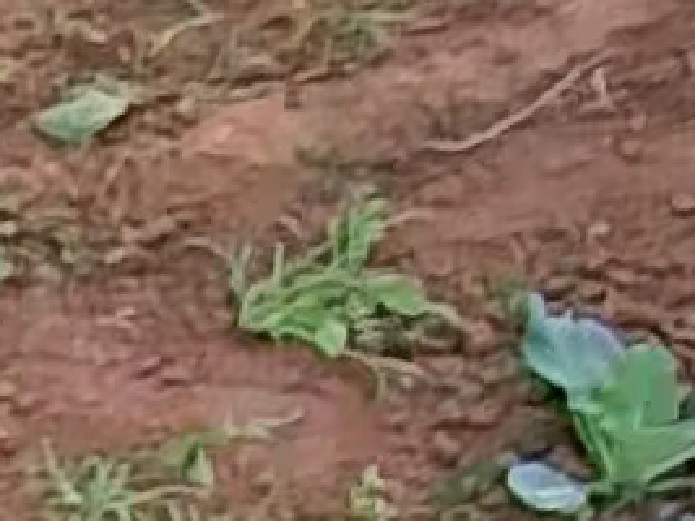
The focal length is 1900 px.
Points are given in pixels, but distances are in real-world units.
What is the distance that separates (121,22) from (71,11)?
0.067 m

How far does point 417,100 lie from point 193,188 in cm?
26.5

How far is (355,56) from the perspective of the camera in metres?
1.928

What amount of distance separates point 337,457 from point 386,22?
1.948ft

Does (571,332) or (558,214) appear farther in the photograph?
(558,214)

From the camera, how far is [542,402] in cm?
157.5

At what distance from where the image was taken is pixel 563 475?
5.025 ft

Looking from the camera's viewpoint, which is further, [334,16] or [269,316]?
[334,16]

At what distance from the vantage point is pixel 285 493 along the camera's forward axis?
1522 millimetres

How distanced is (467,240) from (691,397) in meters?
0.320

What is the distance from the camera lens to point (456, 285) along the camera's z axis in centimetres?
169.2

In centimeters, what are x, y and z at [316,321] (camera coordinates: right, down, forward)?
(-2.7, 5.3, 165.8)

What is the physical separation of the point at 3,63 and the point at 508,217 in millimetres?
570

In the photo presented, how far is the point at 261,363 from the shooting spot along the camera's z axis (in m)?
1.641

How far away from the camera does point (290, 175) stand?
1.810 m

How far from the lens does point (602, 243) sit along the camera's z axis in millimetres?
1757

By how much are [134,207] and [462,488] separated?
1.440ft

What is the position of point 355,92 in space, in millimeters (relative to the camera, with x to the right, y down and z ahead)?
(7, -167, 1897)

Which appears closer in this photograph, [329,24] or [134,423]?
[134,423]

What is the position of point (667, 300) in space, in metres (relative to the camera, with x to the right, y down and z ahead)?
(0.284, 0.036, 1.709)

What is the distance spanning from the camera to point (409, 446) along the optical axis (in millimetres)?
1560
